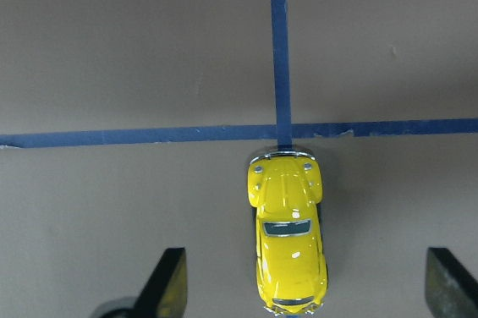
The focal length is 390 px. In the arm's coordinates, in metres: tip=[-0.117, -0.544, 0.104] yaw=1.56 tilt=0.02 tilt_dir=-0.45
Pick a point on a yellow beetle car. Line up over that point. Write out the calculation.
Yellow beetle car: at (284, 178)
Spot straight below the gripper: (295, 195)
Error right in the picture ~ -0.006 m
Error up in the picture ~ 0.010 m
Picture right, in the arm's axes = (cos(yaw), sin(yaw)) = (cos(1.56), sin(1.56)) = (0.011, 1.000)
Picture up, in the arm's axes = (-sin(yaw), cos(yaw)) = (-1.000, 0.011)
Move = error right * picture right + error up * picture up = -0.006 * (0.011, 1.000) + 0.010 * (-1.000, 0.011) = (-0.010, -0.006) m
Goal = tip + move = (-0.117, -0.544) + (-0.010, -0.006) = (-0.127, -0.550) m
Distance to move = sqrt((-0.010)**2 + (-0.006)**2) = 0.012 m
Lined up to begin with (within 0.02 m)? 0.012 < 0.02, so yes
